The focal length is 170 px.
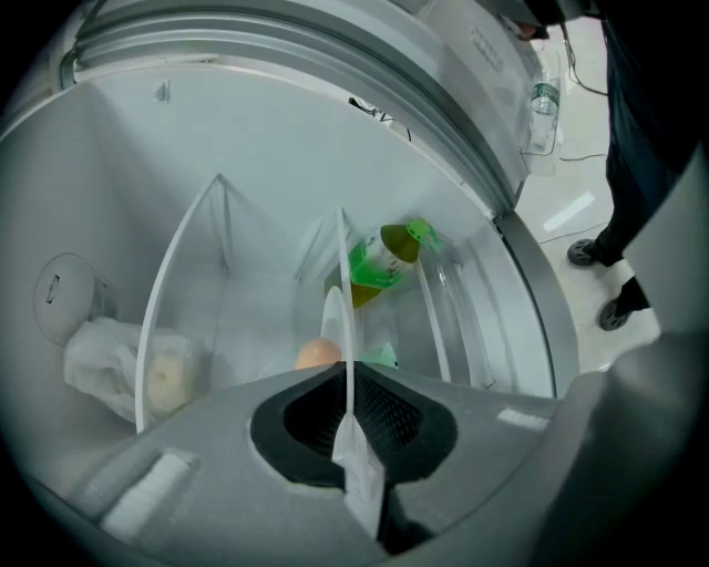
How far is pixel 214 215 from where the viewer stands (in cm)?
23.5

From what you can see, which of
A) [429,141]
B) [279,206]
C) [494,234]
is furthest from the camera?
[494,234]

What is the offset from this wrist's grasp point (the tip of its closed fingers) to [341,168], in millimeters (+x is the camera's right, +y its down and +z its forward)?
(-25, -214, 100)

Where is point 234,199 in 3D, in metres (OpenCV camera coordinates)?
(-0.195, -0.134, 0.222)

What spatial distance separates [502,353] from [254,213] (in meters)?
0.546

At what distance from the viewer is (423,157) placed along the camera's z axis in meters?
0.201

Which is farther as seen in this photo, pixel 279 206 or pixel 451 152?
pixel 279 206

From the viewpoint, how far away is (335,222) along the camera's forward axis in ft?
0.975

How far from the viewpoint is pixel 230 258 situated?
0.348 m

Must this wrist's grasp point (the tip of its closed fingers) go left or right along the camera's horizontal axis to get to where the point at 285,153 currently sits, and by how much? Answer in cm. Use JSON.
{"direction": "left", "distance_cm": 9.8}

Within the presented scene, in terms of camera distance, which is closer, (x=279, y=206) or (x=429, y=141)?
(x=429, y=141)

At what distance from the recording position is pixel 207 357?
279 millimetres

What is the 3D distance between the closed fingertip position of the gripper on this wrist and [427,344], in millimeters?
352

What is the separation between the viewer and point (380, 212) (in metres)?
0.286

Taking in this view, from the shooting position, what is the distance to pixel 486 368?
27.0 cm

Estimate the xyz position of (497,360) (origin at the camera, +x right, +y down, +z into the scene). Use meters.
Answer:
(0.296, 0.162, 0.263)

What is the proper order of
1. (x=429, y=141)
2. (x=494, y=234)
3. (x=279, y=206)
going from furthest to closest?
1. (x=494, y=234)
2. (x=279, y=206)
3. (x=429, y=141)

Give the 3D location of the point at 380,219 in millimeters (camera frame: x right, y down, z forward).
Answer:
(50, -117, 301)

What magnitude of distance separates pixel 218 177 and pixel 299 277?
309 mm

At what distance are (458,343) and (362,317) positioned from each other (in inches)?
11.17

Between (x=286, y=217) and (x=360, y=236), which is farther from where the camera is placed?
(x=360, y=236)

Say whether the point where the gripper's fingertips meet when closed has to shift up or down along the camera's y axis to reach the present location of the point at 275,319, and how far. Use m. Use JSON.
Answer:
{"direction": "down", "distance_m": 0.042}

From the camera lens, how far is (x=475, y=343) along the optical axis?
28.5 centimetres

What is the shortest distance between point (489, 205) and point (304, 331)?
53.7 centimetres

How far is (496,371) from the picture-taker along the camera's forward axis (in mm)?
258

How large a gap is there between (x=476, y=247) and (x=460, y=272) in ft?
0.274

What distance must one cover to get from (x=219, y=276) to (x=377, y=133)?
0.452 meters
